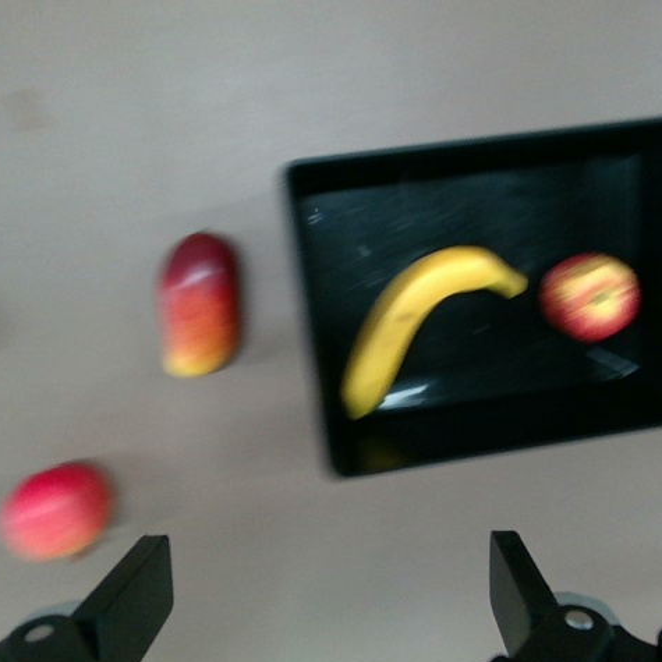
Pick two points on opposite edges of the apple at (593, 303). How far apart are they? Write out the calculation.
Actual span: about 7.2 cm
Edge pixels: (571, 258), (609, 334)
Span in the image = sqrt((609 - 571)^2 + (334 - 258)^2) = 85 px
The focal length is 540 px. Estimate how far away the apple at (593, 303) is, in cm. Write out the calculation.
Distance from the camera = focal length * actual span / span in the image = 540 * 7.2 / 85 = 45.7 cm
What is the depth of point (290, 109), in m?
0.45
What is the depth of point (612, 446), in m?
0.55
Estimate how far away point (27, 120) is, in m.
0.43
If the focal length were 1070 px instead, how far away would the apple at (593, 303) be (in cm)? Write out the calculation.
Distance from the camera = focal length * actual span / span in the image = 1070 * 7.2 / 85 = 90.6 cm
